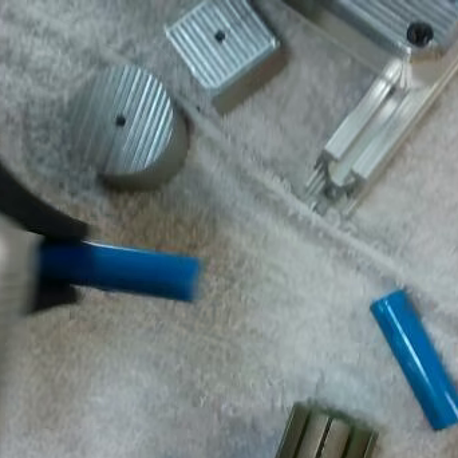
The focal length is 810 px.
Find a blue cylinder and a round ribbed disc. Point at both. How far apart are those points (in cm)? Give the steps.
Blue cylinder: pixel (445, 409), depth ≈ 36.0 cm
Round ribbed disc: pixel (130, 133), depth ≈ 36.9 cm
Difference in the image plane ≈ 18.7 cm
Depth difference = 36.9 − 36.0 = 0.9 cm
Straight-line distance = √(difference in the image plane² + depth difference²) = √(18.7² + 0.9²) = 18.7 cm
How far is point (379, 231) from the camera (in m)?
0.383
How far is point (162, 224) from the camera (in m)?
0.395
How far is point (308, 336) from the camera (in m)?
0.384
